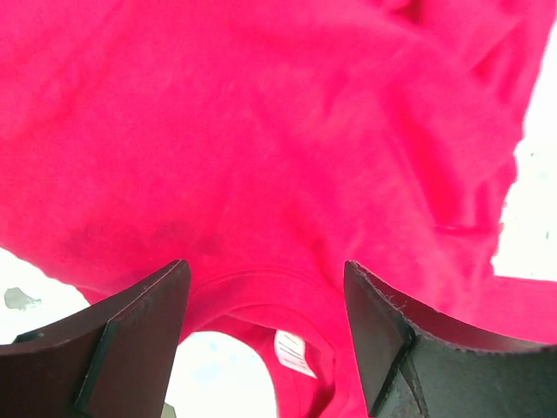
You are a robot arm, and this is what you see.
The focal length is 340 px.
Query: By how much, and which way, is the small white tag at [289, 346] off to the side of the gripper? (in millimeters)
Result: Right: 12 millimetres
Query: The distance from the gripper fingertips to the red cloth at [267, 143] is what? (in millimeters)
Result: ~93 millimetres
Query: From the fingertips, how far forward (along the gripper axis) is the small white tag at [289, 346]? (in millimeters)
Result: ~7 millimetres
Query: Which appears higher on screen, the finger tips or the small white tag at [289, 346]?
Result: The finger tips
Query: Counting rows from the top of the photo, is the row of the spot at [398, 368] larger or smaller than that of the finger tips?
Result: Larger
